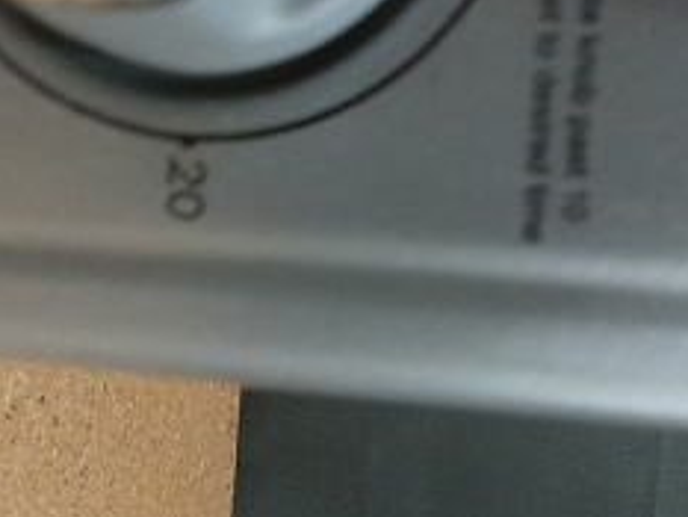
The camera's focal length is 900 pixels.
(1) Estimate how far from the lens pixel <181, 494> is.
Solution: 377 millimeters
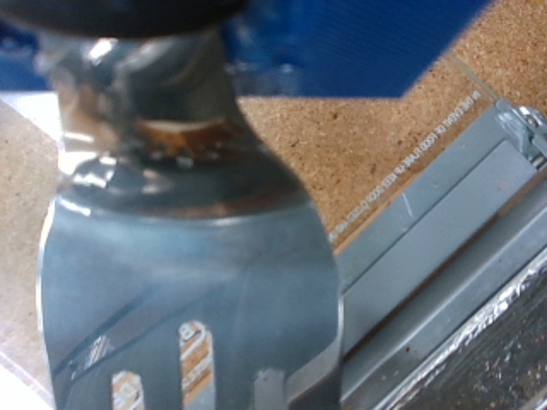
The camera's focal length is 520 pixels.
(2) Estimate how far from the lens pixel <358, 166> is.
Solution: 219 millimeters
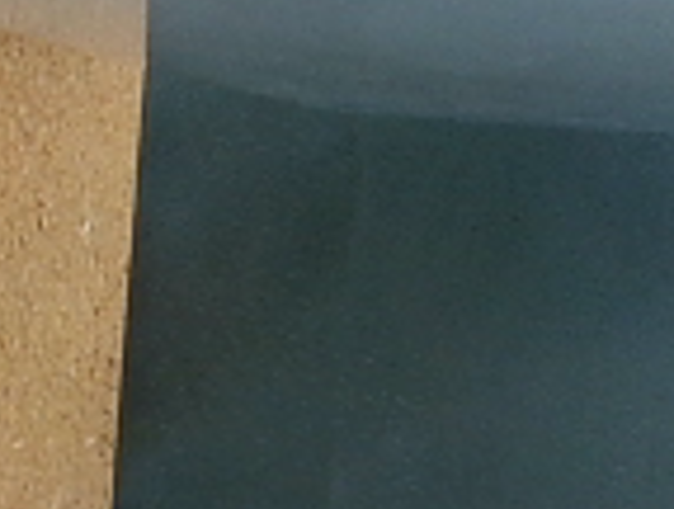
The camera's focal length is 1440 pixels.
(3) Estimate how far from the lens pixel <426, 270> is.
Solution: 411 millimeters
